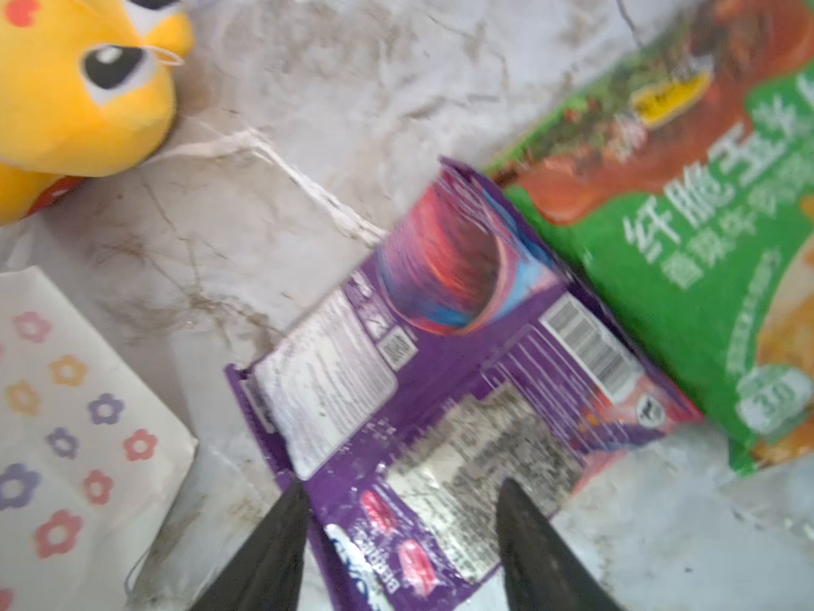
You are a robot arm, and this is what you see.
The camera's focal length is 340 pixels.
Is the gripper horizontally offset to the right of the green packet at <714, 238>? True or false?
False.
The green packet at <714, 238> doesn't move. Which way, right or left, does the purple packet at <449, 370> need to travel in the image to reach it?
right
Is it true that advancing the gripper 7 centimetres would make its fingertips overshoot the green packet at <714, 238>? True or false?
True.
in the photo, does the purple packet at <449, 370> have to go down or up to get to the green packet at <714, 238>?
up
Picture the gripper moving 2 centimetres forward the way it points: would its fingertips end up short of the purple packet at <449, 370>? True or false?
True.
